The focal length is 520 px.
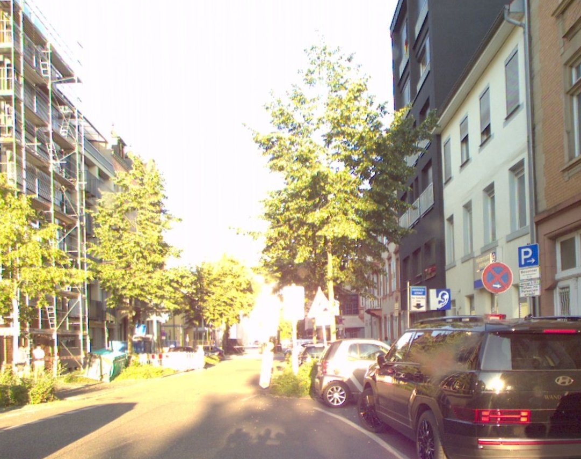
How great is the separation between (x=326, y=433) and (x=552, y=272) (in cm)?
830

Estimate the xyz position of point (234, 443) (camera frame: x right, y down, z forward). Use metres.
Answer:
(-0.81, 3.05, 7.14)

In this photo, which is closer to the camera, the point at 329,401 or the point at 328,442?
the point at 328,442

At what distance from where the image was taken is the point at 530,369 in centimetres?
459

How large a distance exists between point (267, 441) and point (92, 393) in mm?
11476

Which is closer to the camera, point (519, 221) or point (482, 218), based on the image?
point (519, 221)

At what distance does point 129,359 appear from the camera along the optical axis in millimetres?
25540

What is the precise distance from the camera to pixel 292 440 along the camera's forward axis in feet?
24.0

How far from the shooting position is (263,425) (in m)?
8.64

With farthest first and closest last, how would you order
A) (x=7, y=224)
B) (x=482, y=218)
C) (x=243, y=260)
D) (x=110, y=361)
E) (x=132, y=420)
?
(x=243, y=260) > (x=110, y=361) > (x=482, y=218) > (x=7, y=224) > (x=132, y=420)

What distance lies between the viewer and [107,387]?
19200mm

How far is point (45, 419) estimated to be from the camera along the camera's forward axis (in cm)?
1056

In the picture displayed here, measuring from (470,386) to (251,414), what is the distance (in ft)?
21.5

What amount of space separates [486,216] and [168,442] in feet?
45.4

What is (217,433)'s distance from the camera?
26.5ft

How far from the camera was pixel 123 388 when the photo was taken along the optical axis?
1852 centimetres

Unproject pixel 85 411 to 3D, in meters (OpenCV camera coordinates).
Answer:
(-4.76, 4.18, 11.74)

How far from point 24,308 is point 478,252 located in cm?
1502

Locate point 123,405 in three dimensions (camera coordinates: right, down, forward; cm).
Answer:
(-427, 442, 1290)

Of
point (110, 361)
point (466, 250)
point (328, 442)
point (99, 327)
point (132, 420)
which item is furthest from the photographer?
point (99, 327)

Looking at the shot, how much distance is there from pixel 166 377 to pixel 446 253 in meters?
14.5

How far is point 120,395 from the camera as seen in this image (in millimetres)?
16169

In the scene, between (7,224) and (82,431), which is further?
(7,224)
